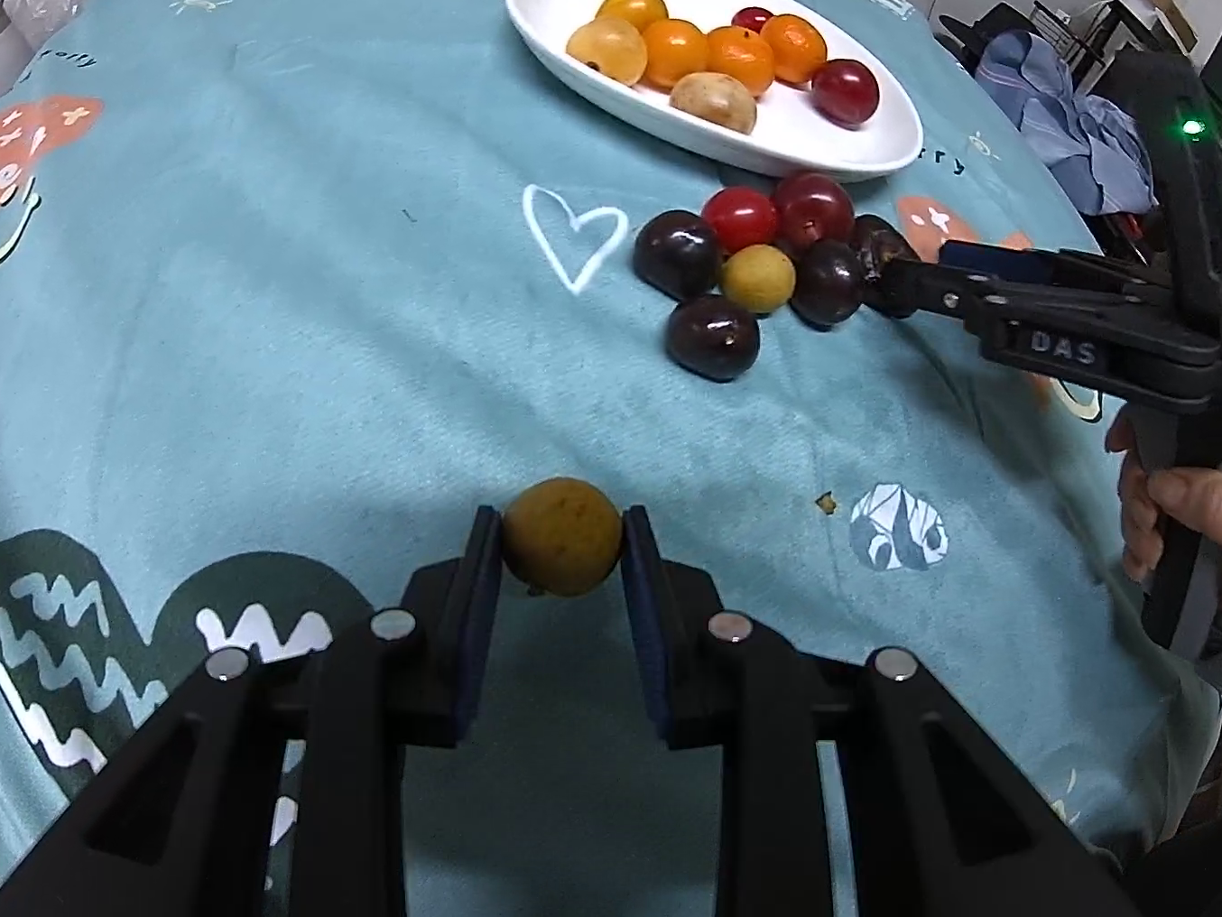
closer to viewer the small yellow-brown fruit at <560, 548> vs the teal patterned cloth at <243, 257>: small yellow-brown fruit
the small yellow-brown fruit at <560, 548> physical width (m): 0.024
